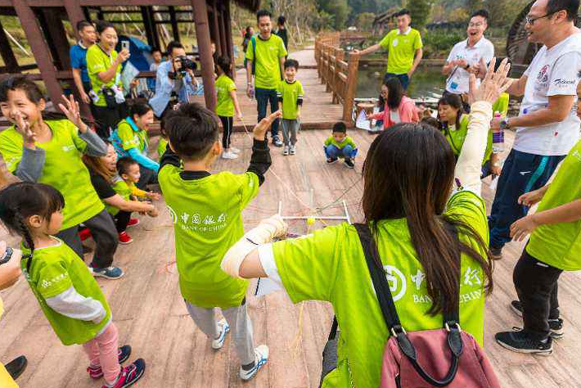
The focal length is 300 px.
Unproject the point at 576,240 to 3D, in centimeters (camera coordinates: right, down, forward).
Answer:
(160, 26, 171)

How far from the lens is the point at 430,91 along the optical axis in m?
21.2

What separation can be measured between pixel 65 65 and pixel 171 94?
2.77 metres

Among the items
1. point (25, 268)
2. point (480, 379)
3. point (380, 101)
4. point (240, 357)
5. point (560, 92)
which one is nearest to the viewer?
point (480, 379)

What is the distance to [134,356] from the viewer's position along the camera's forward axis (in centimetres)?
212

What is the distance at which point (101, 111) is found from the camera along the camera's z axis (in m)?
4.62

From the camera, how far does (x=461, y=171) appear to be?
1390 mm

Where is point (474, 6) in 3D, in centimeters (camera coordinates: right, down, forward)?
(2660, -2708, 4431)

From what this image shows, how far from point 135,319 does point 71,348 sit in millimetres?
450

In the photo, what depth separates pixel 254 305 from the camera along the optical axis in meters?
2.55

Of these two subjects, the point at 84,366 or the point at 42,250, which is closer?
the point at 42,250

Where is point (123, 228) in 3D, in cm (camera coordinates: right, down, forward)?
(-193, 40, 337)

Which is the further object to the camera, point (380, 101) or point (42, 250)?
point (380, 101)

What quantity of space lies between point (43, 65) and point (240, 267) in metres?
6.20

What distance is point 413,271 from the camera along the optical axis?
0.86 metres

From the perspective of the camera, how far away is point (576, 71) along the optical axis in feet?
7.10

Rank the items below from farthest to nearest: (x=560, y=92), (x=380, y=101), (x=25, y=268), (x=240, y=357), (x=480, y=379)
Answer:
(x=380, y=101), (x=560, y=92), (x=240, y=357), (x=25, y=268), (x=480, y=379)

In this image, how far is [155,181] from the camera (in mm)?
4220

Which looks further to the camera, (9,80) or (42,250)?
(9,80)

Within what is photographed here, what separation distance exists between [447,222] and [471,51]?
14.6 feet

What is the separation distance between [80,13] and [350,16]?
8584cm

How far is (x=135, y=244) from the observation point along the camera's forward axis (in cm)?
332

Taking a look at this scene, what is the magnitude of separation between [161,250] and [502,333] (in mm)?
3151
